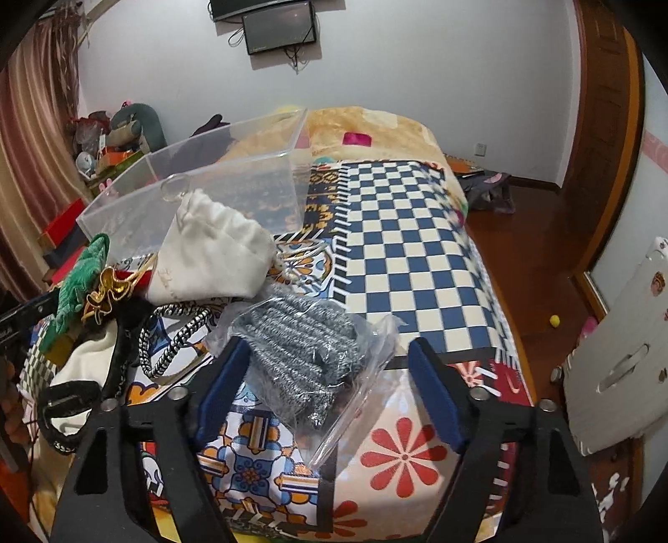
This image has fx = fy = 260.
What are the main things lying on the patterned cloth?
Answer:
There is a clear plastic bag with a silvery-grey coiled item inside, a white fabric pouch, a clear plastic bin, a black and white cord, a gold bow-shaped item and a green braided item.
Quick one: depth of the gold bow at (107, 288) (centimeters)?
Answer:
~12.7cm
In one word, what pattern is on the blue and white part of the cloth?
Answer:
Checkered
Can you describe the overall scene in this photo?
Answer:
A gripper with two dark jaws is reaching over a patterned cloth in a room with pale walls. A clear plastic bag holding a silvery-grey coiled item lies between the jaws, with a white fabric pouch and a clear plastic bin behind it. Curtains hang on the left, and a brown door stands on the right.
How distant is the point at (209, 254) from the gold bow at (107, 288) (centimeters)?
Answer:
~8.1cm
